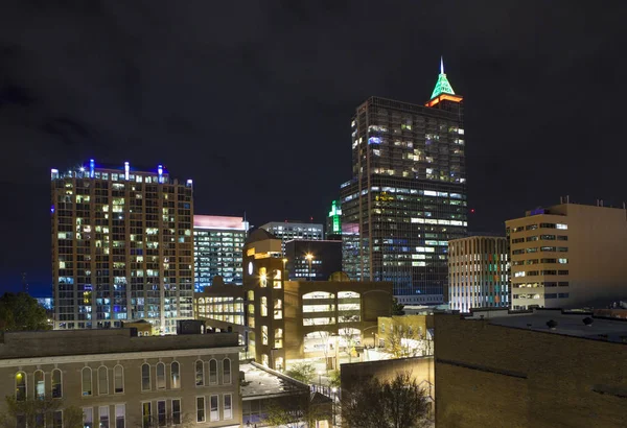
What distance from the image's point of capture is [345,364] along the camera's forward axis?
172 ft

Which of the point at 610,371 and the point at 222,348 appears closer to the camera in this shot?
the point at 610,371

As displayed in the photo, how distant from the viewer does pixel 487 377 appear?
36375 millimetres

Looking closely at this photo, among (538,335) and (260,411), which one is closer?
(538,335)

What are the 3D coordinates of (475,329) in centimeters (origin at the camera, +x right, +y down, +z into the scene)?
(1228, 873, 3772)

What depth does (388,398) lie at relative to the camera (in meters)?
42.3

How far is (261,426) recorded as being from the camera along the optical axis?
4734cm

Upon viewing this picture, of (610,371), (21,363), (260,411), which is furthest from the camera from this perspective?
(260,411)

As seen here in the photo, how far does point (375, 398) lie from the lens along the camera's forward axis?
138 ft

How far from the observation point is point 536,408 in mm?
32406

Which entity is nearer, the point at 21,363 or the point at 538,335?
the point at 538,335

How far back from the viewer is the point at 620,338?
31.8 m

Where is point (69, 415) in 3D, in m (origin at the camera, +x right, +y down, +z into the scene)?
(-19.07, 15.80, 39.00)

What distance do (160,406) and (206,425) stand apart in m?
4.42

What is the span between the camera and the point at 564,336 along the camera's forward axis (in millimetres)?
30766

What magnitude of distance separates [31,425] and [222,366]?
1523 cm

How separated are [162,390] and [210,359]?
476 cm

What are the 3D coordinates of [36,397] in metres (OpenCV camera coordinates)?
(-21.77, 14.39, 39.16)

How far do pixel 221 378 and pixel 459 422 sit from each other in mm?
20798

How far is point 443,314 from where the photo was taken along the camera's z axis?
4088 cm

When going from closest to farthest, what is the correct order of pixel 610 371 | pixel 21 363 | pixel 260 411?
pixel 610 371, pixel 21 363, pixel 260 411

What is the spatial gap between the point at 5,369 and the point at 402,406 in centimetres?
3171

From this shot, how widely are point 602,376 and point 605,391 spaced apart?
85 centimetres
